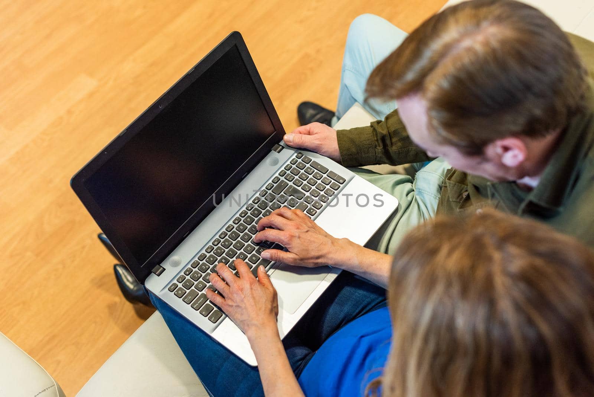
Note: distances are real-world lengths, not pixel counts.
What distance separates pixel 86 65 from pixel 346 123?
1034 mm

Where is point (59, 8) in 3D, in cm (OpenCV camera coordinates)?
(-86, -69, 181)

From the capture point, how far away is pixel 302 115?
1.58 m

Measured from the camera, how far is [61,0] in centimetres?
183

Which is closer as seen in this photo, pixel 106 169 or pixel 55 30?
pixel 106 169

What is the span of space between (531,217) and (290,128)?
0.97 metres

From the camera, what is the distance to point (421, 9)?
1.77 meters

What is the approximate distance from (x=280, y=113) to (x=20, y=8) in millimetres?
1041

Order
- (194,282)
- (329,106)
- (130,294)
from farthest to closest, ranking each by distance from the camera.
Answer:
(329,106) → (130,294) → (194,282)

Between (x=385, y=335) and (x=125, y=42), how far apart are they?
1398 millimetres

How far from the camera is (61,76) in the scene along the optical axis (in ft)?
5.54

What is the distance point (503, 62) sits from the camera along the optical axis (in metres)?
0.57

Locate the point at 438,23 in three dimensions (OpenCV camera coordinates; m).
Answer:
(0.18, -0.22, 0.63)

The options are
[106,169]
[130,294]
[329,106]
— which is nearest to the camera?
[106,169]

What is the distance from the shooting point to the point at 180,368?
1.00 metres

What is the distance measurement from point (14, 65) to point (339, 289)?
56.3 inches

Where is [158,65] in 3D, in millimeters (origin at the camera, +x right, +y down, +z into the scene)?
(-468, -450, 1688)

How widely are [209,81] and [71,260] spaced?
864 mm

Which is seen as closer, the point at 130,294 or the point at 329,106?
the point at 130,294

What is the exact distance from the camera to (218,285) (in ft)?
2.89

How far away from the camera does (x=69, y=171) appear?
154 cm

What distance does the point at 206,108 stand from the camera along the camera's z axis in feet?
2.81

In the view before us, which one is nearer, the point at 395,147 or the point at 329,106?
the point at 395,147
